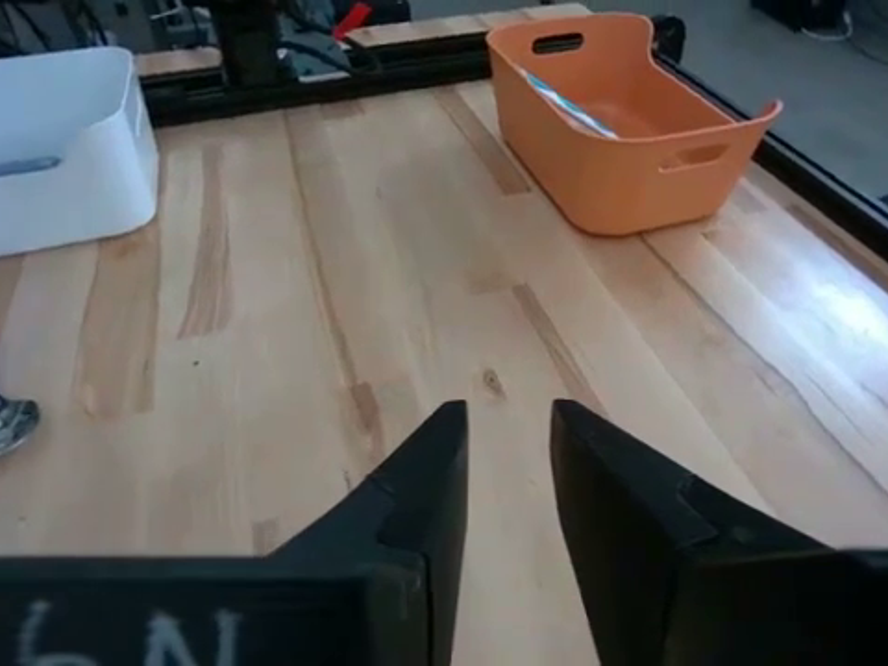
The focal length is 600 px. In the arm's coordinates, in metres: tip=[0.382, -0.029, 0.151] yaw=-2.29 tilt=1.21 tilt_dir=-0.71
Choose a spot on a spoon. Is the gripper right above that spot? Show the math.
Spoon: pixel (0, 426)
Where the gripper would land: below the image
Error right in the image ≈ -0.243 m
Error up in the image ≈ 0.120 m
Image right, in the arm's axes = (cos(yaw), sin(yaw)) = (cos(-2.29), sin(-2.29)) = (-0.659, -0.752)
Image up, in the arm's axes = (-sin(yaw), cos(yaw)) = (0.752, -0.659)
Move = error right × image right + error up × image up = -0.243 × (-0.659, -0.752) + 0.120 × (0.752, -0.659) = (0.250, 0.104) m
Target = tip + move = (0.382, -0.029) + (0.250, 0.104) = (0.632, 0.075) m
Length of the move = √(0.250² + 0.104²) = 0.271 m
Lined up (within 0.02 m)? 0.271 ≥ 0.02, so no
